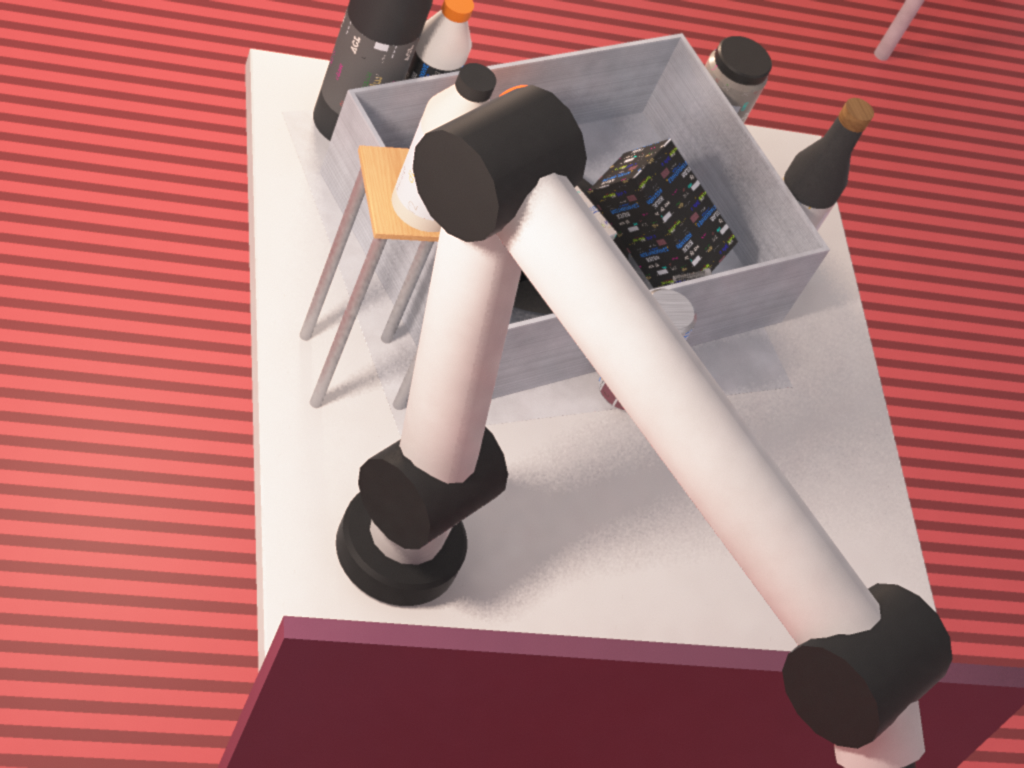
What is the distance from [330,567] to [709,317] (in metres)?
0.486

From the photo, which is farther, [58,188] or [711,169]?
[58,188]

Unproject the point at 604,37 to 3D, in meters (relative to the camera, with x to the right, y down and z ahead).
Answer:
(0.161, -0.602, 3.548)

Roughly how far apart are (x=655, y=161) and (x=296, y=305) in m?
0.380

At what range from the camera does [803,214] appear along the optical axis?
2.042 m

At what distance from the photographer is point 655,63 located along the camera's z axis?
7.101 ft

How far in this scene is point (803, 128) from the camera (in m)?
3.566

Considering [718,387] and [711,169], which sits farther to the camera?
[711,169]

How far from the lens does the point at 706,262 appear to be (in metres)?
2.029

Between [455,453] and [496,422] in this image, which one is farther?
[496,422]

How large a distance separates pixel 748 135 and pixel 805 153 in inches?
2.80

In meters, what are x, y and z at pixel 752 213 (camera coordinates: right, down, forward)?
(0.249, -0.176, 2.109)

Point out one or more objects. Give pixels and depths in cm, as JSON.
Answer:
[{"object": "box", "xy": [662, 214], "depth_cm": 200.1}]

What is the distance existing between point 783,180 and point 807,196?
36 millimetres

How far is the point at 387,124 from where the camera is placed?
202.2cm

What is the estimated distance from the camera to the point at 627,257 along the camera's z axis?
81.57 inches

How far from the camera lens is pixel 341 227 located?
1.788 meters

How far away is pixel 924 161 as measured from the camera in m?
3.613
